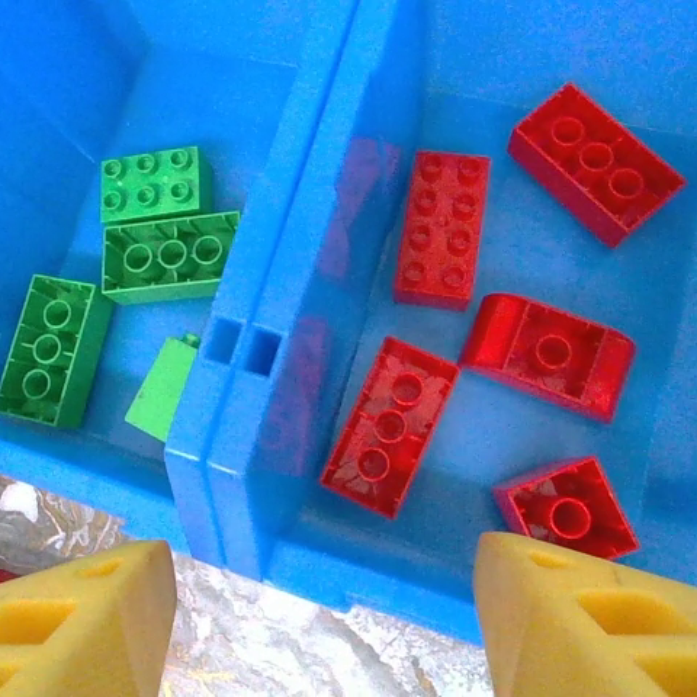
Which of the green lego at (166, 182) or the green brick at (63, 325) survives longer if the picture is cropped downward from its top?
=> The green brick.
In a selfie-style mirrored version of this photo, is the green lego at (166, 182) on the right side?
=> Yes.
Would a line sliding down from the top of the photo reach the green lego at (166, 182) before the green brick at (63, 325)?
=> Yes.
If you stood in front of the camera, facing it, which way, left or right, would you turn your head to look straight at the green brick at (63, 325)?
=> Right.
